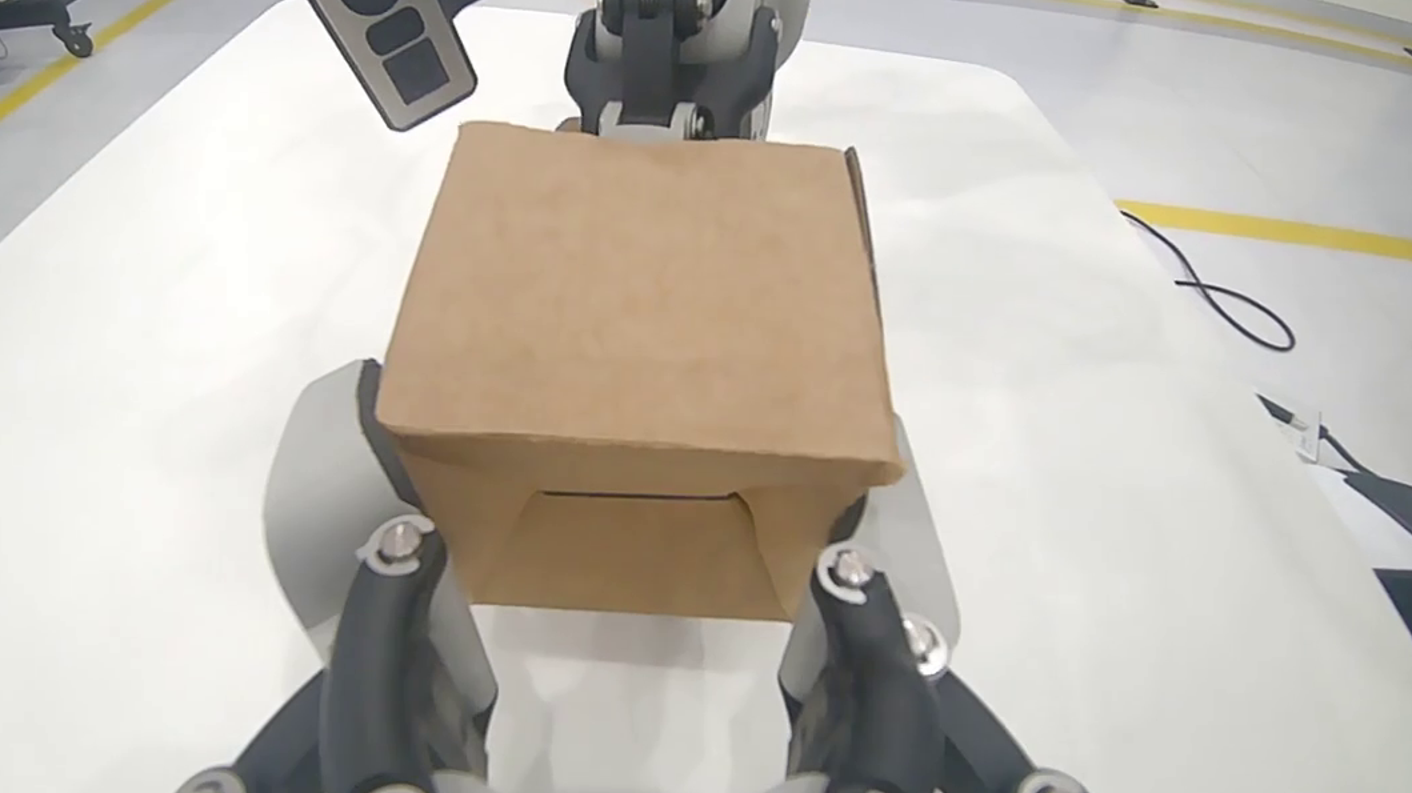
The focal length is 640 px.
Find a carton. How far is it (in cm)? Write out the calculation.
Location: (635, 328)
Edge pixels: (387, 355), (889, 391)
Apparent size = sqrt((889 - 387)^2 + (391 - 355)^2) = 503 px
True size ≈ 7.8 cm
Depth = focal length * true size / apparent size = 640 * 7.8 / 503 = 9.9 cm
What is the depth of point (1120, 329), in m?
0.307
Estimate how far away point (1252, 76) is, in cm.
208.0
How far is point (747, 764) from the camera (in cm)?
17.0
